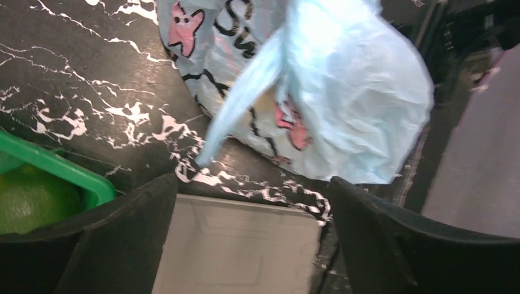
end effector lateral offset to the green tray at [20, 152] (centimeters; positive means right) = -16.3
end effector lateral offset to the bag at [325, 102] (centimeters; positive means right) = +5.1
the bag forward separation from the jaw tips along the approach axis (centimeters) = 5.9
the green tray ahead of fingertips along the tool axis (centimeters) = 3.4
